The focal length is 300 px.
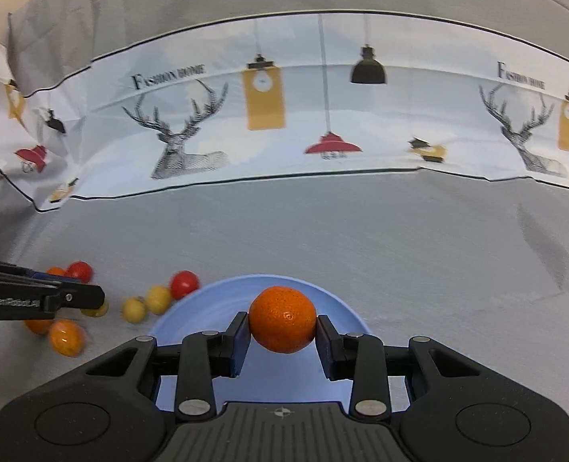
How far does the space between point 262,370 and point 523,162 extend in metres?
0.51

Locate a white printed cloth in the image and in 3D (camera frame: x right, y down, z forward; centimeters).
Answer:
[286,114], at (0.3, -18.8, 45.6)

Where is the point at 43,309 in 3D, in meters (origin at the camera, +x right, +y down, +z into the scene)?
(-0.133, 0.040, 0.120)

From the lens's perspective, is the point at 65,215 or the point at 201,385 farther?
the point at 65,215

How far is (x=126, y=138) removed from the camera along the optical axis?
18.81 inches

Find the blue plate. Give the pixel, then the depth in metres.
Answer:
(214, 307), 0.249 metres

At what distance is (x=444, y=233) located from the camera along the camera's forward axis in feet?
0.97

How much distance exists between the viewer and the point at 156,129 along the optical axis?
0.48 meters

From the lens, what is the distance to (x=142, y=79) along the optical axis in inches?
16.38

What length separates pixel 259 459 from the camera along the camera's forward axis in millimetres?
40

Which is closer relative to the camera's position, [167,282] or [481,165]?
[167,282]

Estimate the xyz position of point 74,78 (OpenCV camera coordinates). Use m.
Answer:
(-0.383, -0.289, 0.394)

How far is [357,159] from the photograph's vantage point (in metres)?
0.39

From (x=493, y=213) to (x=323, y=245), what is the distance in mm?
223

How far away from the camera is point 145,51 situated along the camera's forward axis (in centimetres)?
38.6

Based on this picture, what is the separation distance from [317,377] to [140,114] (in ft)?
1.62

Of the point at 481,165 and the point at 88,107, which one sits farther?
the point at 88,107

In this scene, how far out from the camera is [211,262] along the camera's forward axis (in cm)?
30.4

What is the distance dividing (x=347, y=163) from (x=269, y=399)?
303mm
